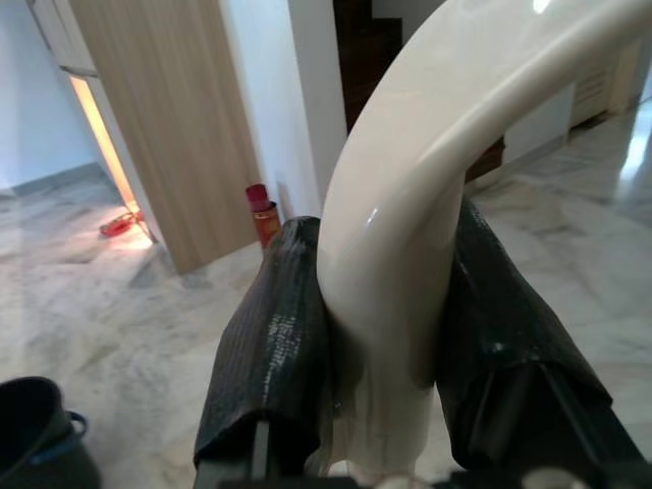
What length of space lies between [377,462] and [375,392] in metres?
0.028

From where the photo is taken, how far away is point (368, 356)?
0.067m

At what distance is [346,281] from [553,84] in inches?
2.04

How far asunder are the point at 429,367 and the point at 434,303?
1.6cm

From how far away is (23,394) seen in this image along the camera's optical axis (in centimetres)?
93.0

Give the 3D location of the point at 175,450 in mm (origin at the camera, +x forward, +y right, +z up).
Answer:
(976, -360, -509)

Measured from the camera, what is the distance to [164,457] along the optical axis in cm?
96.7

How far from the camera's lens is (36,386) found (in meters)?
0.923

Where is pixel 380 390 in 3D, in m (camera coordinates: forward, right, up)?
(0.073, 0.010, -0.027)

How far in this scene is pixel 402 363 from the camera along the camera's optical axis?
68 mm

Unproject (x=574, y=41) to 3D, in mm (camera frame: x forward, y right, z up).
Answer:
(66, 40, 32)

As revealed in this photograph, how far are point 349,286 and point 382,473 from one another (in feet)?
0.182

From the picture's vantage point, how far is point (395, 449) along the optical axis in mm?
90

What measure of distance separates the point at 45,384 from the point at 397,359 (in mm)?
1109

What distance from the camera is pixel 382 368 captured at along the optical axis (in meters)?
0.069

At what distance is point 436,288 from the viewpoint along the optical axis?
0.061 meters

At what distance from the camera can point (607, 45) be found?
6.7cm
